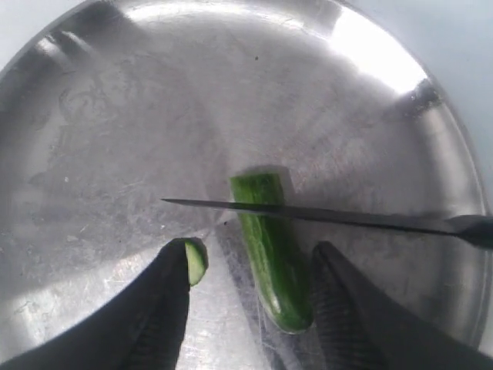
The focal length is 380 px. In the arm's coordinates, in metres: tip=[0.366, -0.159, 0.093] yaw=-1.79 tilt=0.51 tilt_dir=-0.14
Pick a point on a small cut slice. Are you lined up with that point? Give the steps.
Small cut slice: pixel (196, 261)
Where the gripper would land: (254, 253)
Offset right in the picture ≈ -0.029 m
Offset up in the picture ≈ -0.004 m
Picture right, in the arm's axes = (cos(yaw), sin(yaw)) = (cos(-1.79), sin(-1.79)) = (-0.217, -0.976)
Picture up, in the arm's axes = (-sin(yaw), cos(yaw)) = (0.976, -0.217)
Move = offset right * picture right + offset up * picture up = -0.029 * (-0.217, -0.976) + (-0.004) * (0.976, -0.217) = (0.002, 0.029) m
New position = tip + move = (0.366, -0.159) + (0.002, 0.029) = (0.368, -0.130) m
Length of the move = sqrt(0.002^2 + 0.029^2) = 0.029 m
Lined up (within 0.02 m)? 0.029 >= 0.02, so no
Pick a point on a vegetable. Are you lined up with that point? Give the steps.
Vegetable: pixel (271, 255)
Where the gripper would land: (254, 253)
Offset right in the picture ≈ 0.008 m
Offset up in the picture ≈ 0.000 m
Picture right, in the arm's axes = (cos(yaw), sin(yaw)) = (cos(-1.79), sin(-1.79)) = (-0.217, -0.976)
Picture up, in the arm's axes = (-sin(yaw), cos(yaw)) = (0.976, -0.217)
Move = offset right * picture right + offset up * picture up = 0.008 * (-0.217, -0.976) + 0.000 * (0.976, -0.217) = (-0.002, -0.008) m
New position = tip + move = (0.366, -0.159) + (-0.002, -0.008) = (0.364, -0.167) m
Length of the move = sqrt((-0.002)^2 + (-0.008)^2) = 0.008 m
Lined up (within 0.02 m)? 0.008 < 0.02, so yes
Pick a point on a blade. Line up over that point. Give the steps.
Blade: pixel (323, 216)
Where the gripper would land: (254, 253)
Offset right in the picture ≈ 0.035 m
Offset up in the picture ≈ 0.018 m
Picture right, in the arm's axes = (cos(yaw), sin(yaw)) = (cos(-1.79), sin(-1.79)) = (-0.217, -0.976)
Picture up, in the arm's axes = (-sin(yaw), cos(yaw)) = (0.976, -0.217)
Move = offset right * picture right + offset up * picture up = 0.035 * (-0.217, -0.976) + 0.018 * (0.976, -0.217) = (0.010, -0.038) m
New position = tip + move = (0.366, -0.159) + (0.010, -0.038) = (0.376, -0.197) m
Length of the move = sqrt(0.010^2 + (-0.038)^2) = 0.039 m
Lined up already (within 0.02 m)? 0.039 >= 0.02, so no
